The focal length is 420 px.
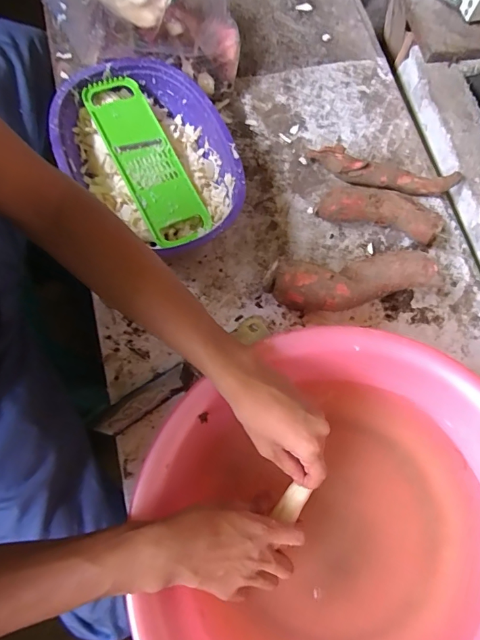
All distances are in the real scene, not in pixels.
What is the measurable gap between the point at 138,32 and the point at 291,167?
268 mm

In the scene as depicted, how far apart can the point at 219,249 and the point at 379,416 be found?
0.303m

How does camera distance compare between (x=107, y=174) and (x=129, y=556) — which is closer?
(x=129, y=556)

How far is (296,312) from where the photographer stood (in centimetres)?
56.7

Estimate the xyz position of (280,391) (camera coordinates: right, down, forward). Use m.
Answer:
(0.039, 0.069, 0.400)

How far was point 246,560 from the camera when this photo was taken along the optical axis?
378mm

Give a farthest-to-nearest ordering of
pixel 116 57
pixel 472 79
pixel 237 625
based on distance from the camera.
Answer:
pixel 472 79 → pixel 116 57 → pixel 237 625

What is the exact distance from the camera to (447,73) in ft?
2.295

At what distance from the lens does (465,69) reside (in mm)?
706

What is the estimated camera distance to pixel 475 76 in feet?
2.409

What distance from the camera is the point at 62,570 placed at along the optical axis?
1.085ft

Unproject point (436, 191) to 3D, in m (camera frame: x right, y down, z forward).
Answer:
(0.295, -0.193, 0.626)

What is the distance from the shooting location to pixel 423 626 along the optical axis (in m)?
0.435

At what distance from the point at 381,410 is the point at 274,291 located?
0.643ft

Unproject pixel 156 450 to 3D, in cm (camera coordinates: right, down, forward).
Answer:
(-7.9, 12.4, 39.9)

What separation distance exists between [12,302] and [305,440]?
1.382ft

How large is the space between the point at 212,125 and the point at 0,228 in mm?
315

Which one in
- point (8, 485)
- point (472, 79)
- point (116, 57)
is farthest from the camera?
point (472, 79)

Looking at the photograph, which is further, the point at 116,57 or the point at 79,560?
the point at 116,57

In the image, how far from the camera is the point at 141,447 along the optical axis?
50.7cm

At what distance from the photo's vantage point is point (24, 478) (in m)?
0.490

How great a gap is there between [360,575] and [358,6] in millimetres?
901
